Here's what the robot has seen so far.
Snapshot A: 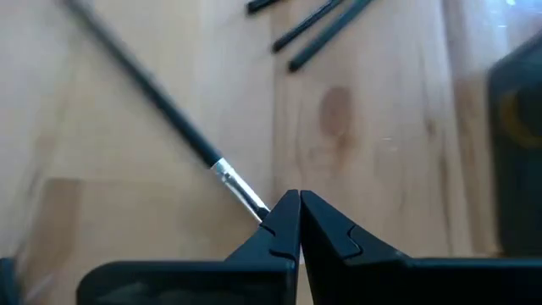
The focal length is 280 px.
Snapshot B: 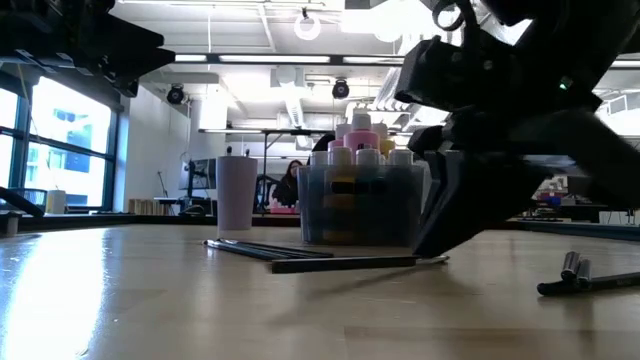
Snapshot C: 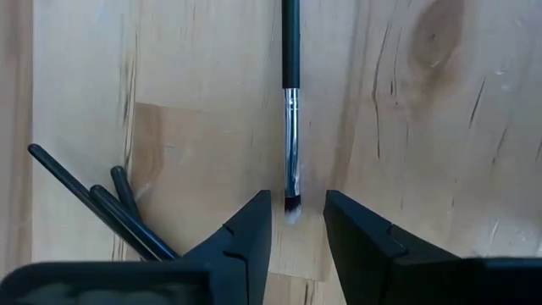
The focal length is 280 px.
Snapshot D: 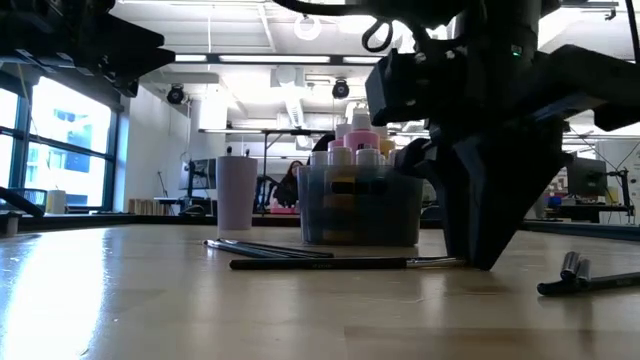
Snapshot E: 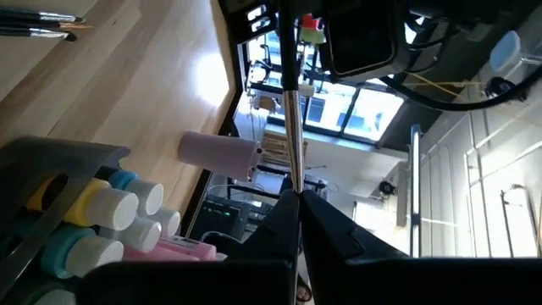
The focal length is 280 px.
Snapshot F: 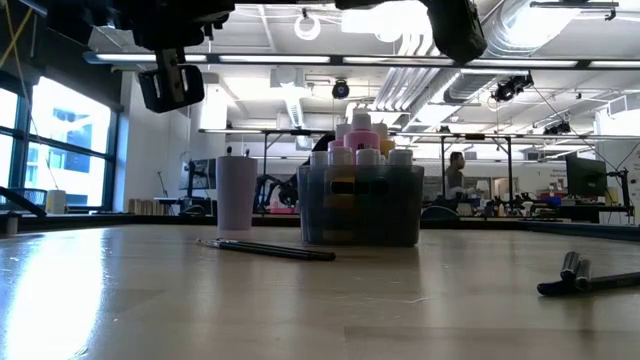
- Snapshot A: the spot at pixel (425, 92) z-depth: 13.9 centimeters
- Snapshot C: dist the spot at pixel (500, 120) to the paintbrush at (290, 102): 7.7 centimeters
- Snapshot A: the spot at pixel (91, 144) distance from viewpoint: 10.2 centimeters
